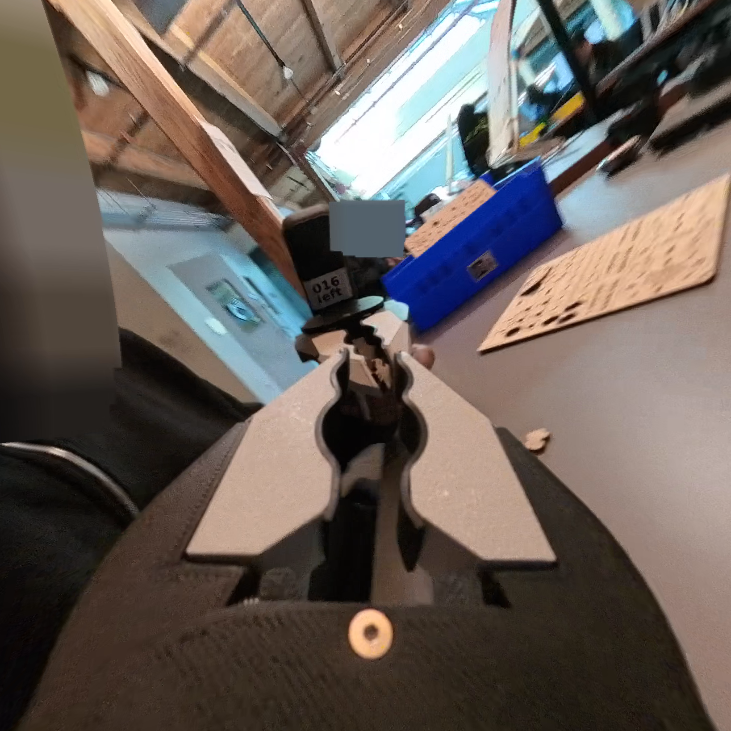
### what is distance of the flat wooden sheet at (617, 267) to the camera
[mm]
~321 mm

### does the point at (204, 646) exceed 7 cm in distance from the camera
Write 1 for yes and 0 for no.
0

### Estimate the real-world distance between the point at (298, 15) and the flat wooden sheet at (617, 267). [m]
~5.627 m

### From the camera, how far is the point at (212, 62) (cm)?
~396.6 cm

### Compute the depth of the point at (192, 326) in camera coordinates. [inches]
~166.9 in

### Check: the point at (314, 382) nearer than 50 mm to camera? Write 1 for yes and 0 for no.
0

